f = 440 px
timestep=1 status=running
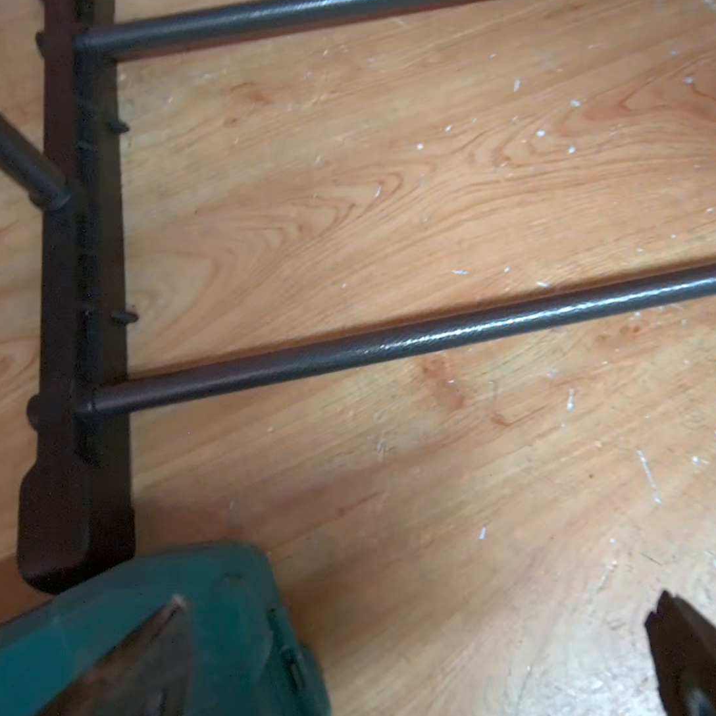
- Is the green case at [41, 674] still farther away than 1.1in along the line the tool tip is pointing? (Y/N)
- N
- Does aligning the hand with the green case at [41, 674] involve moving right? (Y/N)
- N
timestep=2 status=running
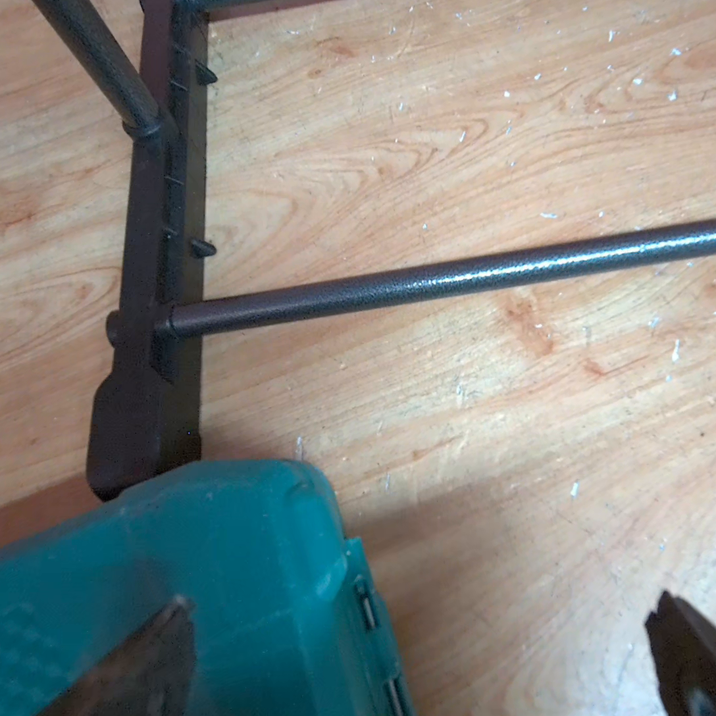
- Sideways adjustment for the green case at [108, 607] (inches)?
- 2.9in to the left
